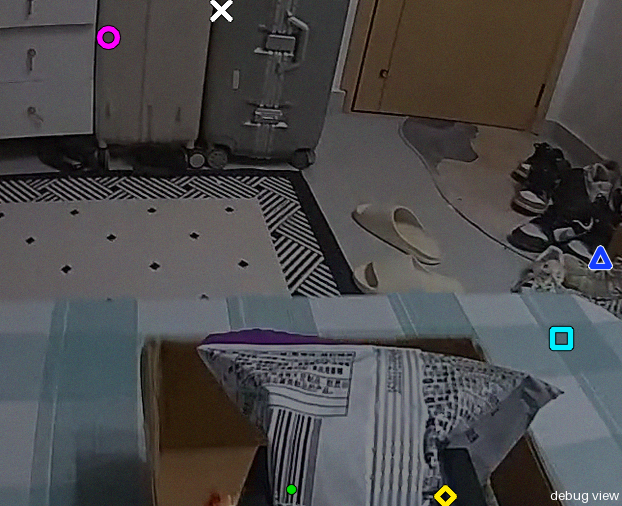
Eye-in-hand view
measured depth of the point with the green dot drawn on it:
10.2 centimetres
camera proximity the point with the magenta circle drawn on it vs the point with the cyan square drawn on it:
the point with the cyan square drawn on it
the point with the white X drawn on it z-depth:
151.3 centimetres
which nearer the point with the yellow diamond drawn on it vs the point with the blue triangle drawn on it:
the point with the yellow diamond drawn on it
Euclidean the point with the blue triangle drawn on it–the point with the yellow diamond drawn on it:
165.9 centimetres
